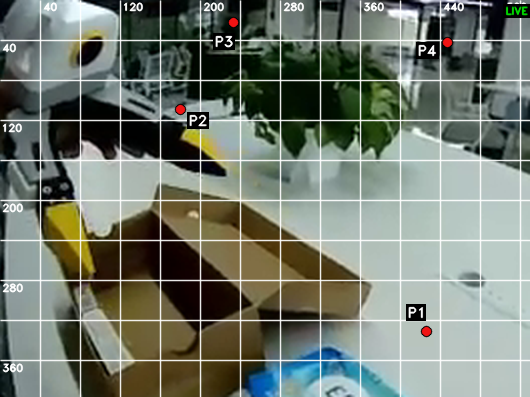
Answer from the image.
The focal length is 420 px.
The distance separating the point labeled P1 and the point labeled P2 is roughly 165cm.
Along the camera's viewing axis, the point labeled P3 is 674cm out.
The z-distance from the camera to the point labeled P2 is 188cm.
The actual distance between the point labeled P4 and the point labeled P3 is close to 339cm.
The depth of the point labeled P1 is 45cm.
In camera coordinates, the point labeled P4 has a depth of 570cm.
